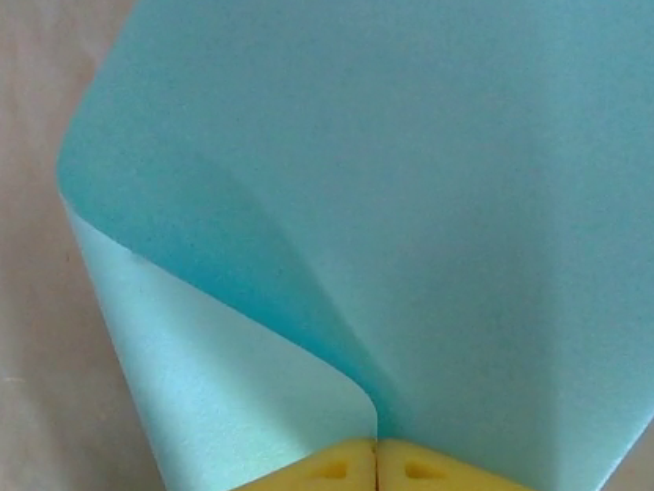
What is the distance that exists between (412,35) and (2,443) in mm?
146

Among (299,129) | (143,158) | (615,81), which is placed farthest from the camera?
(143,158)

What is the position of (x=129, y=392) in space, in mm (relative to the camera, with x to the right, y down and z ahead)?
(-40, 30, 129)

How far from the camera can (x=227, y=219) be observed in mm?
105

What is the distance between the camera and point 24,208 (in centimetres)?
14.4

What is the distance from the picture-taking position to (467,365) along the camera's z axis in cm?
8.3

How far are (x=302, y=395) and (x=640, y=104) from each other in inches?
2.54

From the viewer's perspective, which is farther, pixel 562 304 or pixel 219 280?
pixel 219 280

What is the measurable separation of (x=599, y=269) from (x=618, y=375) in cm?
1.3

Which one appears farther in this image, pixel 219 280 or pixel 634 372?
pixel 219 280

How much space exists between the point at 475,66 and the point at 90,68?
0.081 metres

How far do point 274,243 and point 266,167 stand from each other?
0.040ft

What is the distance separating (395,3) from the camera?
0.083m

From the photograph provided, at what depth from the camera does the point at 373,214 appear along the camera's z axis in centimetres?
8.9

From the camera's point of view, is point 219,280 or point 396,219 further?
point 219,280

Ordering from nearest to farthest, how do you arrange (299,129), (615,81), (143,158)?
(615,81) < (299,129) < (143,158)

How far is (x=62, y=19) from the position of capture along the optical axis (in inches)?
5.03

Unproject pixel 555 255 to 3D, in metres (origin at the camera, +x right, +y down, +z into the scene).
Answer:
(0.028, 0.001, 0.075)

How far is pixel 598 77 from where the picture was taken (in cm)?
6.9

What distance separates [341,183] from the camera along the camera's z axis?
0.091 metres

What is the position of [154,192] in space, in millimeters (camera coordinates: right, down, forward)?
(-31, -10, 114)

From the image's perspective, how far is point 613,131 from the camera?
69 mm

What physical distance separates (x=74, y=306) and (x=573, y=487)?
10.6 centimetres
